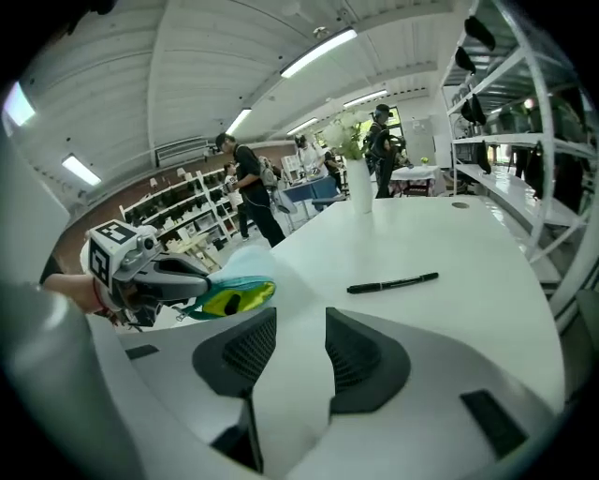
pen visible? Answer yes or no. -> Yes.
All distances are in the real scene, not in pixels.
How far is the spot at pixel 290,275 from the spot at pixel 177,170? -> 13.2 feet.
